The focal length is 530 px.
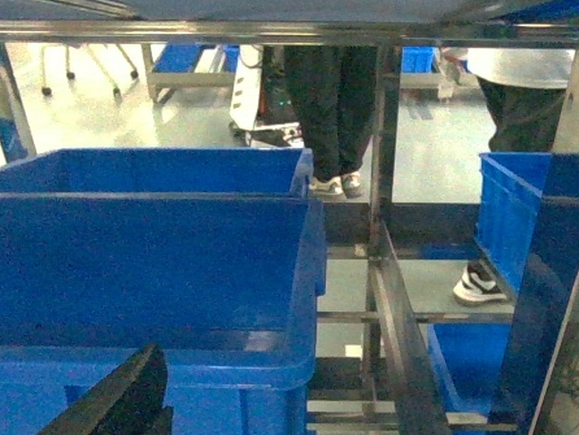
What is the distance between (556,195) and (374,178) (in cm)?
75.6

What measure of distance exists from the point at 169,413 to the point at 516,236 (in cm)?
72.9

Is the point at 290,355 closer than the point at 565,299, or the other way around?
the point at 565,299

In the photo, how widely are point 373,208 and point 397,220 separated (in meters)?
0.053

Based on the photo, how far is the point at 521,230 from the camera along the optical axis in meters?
0.723

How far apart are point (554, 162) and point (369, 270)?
0.707 meters

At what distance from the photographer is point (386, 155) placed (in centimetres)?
89.9

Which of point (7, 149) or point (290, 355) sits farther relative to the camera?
point (7, 149)

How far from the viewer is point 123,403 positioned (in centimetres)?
8.4

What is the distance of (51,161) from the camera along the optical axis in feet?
3.031

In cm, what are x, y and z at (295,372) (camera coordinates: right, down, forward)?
(0.3, 8.4, 28.3)

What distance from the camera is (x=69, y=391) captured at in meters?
0.303

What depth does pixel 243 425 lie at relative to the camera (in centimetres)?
30.5

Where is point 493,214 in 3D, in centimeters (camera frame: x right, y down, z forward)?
(33.7, -0.4, 84.0)

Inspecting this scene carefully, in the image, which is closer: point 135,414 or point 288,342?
point 135,414

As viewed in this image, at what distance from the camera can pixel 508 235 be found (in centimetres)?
77.4

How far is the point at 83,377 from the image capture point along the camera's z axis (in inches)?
11.47
